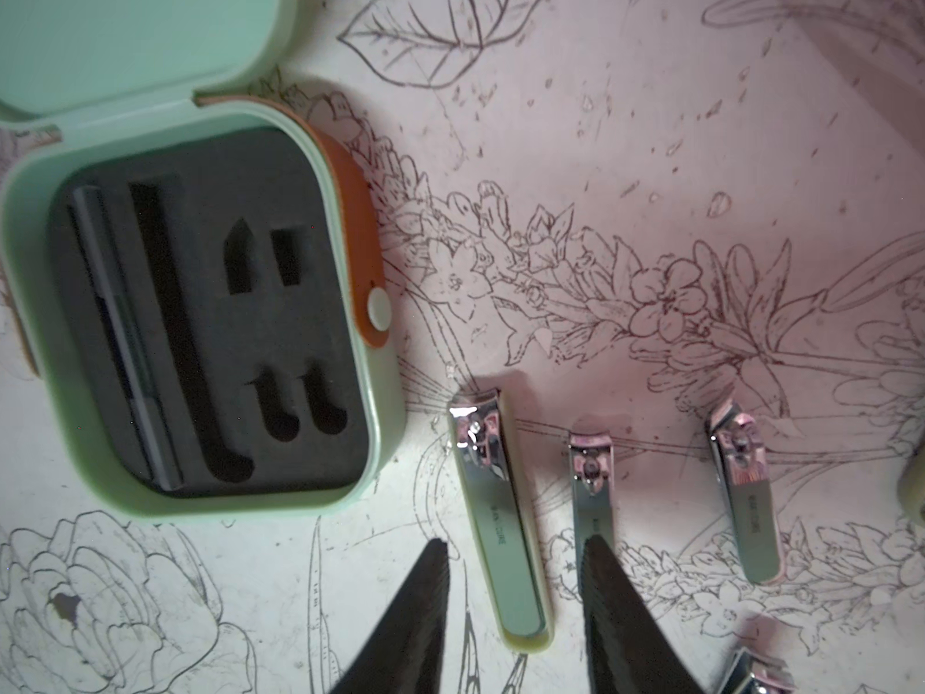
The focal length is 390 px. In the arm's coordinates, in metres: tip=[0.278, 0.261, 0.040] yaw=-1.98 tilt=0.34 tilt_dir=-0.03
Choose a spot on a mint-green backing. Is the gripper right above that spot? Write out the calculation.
Mint-green backing: at (496, 510)
Going straight down, the gripper lands at: (528, 503)
Gap right in the image ≈ -0.009 m
Gap up in the image ≈ -0.001 m
Image right, in the arm's axes = (cos(yaw), sin(yaw)) = (cos(-1.98), sin(-1.98)) = (-0.398, -0.917)
Image up, in the arm's axes = (-sin(yaw), cos(yaw)) = (0.917, -0.398)
Move = gap right × image right + gap up × image up = -0.009 × (-0.398, -0.917) + (-0.001) × (0.917, -0.398) = (0.003, 0.009) m
New position = tip + move = (0.278, 0.261) + (0.003, 0.009) = (0.281, 0.270) m
Distance to move = √(0.003² + 0.009²) = 0.009 m
Lined up (within 0.02 m)? 0.009 < 0.02, so yes
